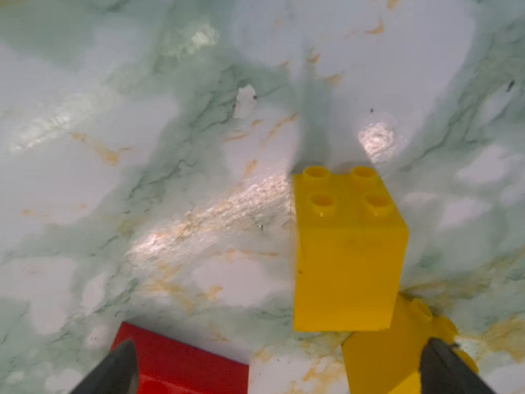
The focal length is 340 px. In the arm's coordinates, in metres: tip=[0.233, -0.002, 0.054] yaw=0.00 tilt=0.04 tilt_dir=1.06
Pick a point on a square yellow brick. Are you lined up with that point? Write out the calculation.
Square yellow brick: pixel (350, 223)
Spot straight below the gripper: (268, 248)
Error right in the image ~ 0.023 m
Error up in the image ~ 0.031 m
Image right, in the arm's axes = (cos(yaw), sin(yaw)) = (cos(0.00), sin(0.00)) = (1.000, 0.000)
Image up, in the arm's axes = (-sin(yaw), cos(yaw)) = (0.000, 1.000)
Move = error right * image right + error up * image up = 0.023 * (1.000, 0.000) + 0.031 * (0.000, 1.000) = (0.023, 0.031) m
New position = tip + move = (0.233, -0.002) + (0.023, 0.031) = (0.256, 0.029) m
Length of the move = sqrt(0.023**2 + 0.031**2) = 0.039 m
Lined up (within 0.02 m)? 0.039 >= 0.02, so no
